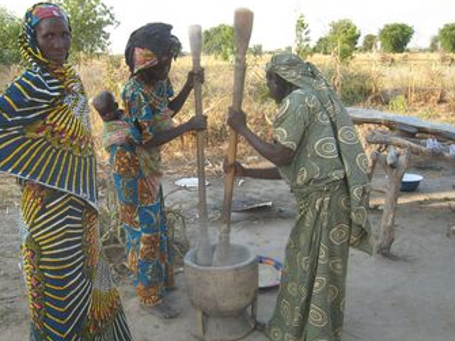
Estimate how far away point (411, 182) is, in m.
5.230
